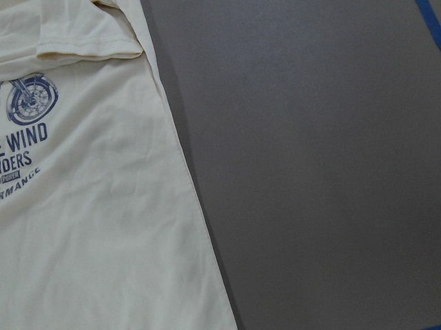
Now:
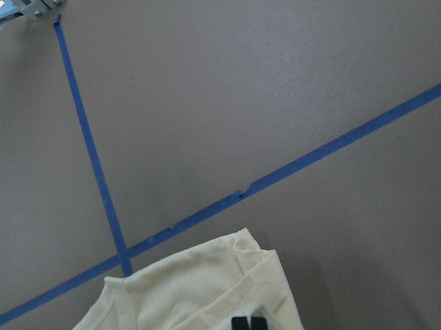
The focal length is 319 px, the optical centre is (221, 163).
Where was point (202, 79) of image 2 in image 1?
out of view
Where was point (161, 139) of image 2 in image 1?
out of view
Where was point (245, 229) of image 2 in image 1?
out of view
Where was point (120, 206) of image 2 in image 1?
out of view
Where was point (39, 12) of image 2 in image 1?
out of view
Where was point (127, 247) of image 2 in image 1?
out of view
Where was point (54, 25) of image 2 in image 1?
out of view
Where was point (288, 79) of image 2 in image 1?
out of view
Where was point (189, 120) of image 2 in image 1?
out of view
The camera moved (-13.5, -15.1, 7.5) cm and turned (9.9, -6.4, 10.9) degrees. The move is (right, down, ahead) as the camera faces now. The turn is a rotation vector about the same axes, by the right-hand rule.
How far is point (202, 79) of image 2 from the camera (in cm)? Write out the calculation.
Match in image 1: out of view, so can't triangulate
Depth ≈ 34.4 cm
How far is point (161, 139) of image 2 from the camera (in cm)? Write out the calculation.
Match in image 1: out of view, so can't triangulate
Depth ≈ 33.5 cm
